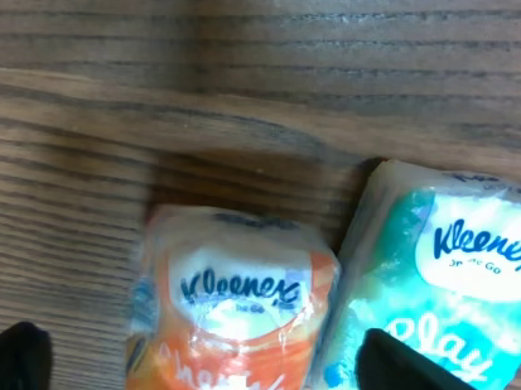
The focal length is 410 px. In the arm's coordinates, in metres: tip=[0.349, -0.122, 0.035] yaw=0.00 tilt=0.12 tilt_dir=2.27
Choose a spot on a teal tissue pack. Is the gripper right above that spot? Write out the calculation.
Teal tissue pack: at (469, 253)
Spot straight below the gripper: (201, 311)
Error right in the picture ≈ 0.065 m
Error up in the picture ≈ 0.020 m
Picture right, in the arm's axes = (cos(yaw), sin(yaw)) = (cos(0.00), sin(0.00)) = (1.000, 0.000)
Picture up, in the arm's axes = (-sin(yaw), cos(yaw)) = (0.000, 1.000)
Move = error right * picture right + error up * picture up = 0.065 * (1.000, 0.000) + 0.020 * (0.000, 1.000) = (0.065, 0.020) m
Target = tip + move = (0.349, -0.122) + (0.065, 0.020) = (0.414, -0.102) m
Distance to move = sqrt(0.065^2 + 0.020^2) = 0.068 m
Lined up (within 0.02 m)? 0.068 >= 0.02, so no
